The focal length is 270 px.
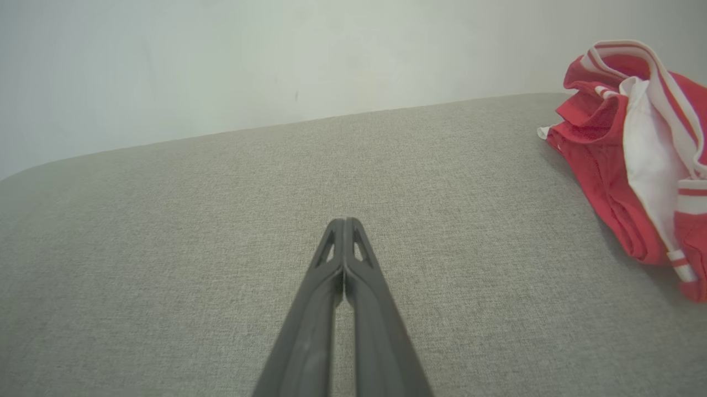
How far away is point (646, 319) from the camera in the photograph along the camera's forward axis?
0.454 ft

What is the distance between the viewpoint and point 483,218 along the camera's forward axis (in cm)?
20.0

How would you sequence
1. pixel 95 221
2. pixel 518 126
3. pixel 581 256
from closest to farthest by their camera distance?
1. pixel 581 256
2. pixel 95 221
3. pixel 518 126

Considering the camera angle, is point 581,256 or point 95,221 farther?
point 95,221

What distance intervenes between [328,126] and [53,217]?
0.319 m

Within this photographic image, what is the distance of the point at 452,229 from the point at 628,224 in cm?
10.5

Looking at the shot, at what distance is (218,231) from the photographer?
0.218 meters

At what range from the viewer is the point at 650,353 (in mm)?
127

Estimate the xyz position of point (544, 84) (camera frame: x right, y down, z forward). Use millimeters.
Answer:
(386, -276, 541)

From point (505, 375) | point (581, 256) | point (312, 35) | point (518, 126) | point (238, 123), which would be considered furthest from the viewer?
point (238, 123)

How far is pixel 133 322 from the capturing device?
168 millimetres

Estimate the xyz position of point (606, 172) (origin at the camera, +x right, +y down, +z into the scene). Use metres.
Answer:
(0.187, -0.035, 0.195)

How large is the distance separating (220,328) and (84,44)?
2.317 ft

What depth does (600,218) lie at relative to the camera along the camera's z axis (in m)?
0.189

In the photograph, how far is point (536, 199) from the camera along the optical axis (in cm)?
20.9

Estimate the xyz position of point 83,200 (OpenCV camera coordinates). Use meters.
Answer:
(-0.295, -0.021, 0.283)

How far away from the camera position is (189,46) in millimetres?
512

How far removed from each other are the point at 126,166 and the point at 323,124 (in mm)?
264

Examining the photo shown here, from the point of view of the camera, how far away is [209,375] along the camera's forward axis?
0.143m

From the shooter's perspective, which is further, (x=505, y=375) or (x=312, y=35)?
(x=312, y=35)

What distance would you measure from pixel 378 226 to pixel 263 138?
0.242m

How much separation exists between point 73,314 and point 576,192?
380 millimetres

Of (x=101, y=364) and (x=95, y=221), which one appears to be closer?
(x=101, y=364)
